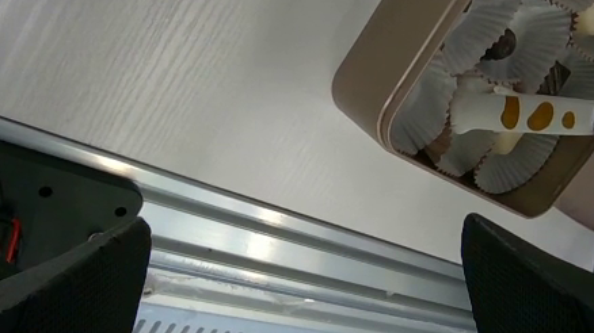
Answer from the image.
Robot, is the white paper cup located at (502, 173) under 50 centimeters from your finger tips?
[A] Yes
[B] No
A

